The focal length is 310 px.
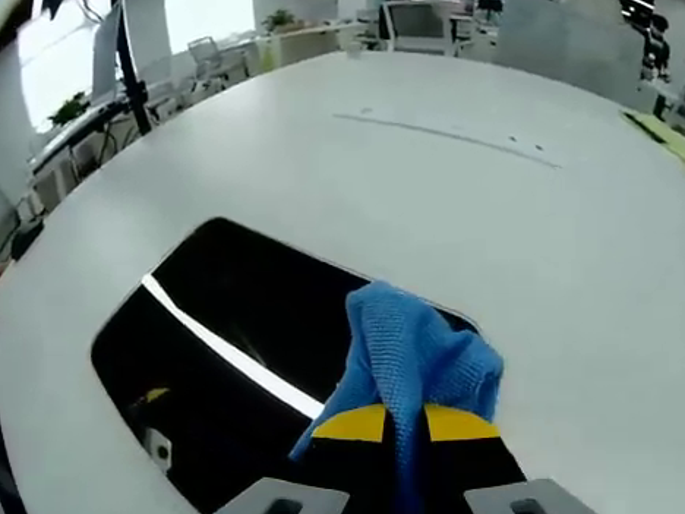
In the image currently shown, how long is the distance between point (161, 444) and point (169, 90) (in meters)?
4.78

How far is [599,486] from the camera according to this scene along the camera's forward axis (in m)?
0.07

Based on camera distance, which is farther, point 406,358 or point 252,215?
point 252,215

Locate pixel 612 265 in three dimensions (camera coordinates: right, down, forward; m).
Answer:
(0.195, 0.004, 0.162)

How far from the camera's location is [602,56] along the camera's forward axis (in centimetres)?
49.6

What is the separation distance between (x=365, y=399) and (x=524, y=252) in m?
0.15

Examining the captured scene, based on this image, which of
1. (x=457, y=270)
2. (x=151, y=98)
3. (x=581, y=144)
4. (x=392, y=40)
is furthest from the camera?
(x=151, y=98)

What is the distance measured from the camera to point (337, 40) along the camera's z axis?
140.16 inches

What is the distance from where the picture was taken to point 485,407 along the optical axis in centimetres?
10.6

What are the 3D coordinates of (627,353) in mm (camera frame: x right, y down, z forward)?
(164, 56, 116)

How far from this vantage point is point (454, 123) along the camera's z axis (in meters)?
0.34

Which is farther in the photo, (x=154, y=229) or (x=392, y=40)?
(x=392, y=40)

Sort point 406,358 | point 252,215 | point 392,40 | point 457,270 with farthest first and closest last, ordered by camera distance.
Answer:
point 392,40, point 252,215, point 457,270, point 406,358

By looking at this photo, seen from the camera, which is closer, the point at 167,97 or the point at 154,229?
the point at 154,229

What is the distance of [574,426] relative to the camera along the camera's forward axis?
101 mm

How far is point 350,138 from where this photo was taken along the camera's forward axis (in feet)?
1.09

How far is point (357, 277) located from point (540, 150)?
27.6cm

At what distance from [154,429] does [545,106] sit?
25.44 inches

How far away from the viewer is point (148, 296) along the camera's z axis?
19.4cm

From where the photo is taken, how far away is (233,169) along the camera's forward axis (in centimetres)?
31.7

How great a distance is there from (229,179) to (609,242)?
0.36 metres

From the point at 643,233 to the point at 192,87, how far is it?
15.869ft

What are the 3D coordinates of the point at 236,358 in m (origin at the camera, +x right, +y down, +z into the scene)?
(-0.058, 0.053, 0.153)
